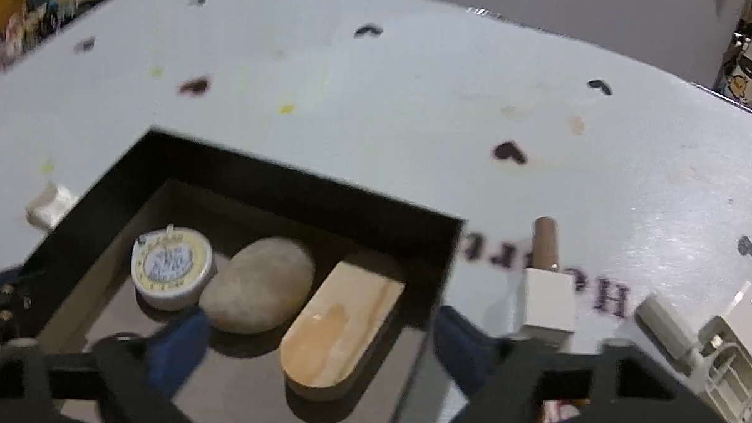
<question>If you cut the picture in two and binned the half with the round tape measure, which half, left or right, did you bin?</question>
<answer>left</answer>
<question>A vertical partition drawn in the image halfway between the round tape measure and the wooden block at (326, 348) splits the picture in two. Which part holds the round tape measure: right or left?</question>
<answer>left</answer>
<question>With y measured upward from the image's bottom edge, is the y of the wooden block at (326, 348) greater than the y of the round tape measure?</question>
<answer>no</answer>
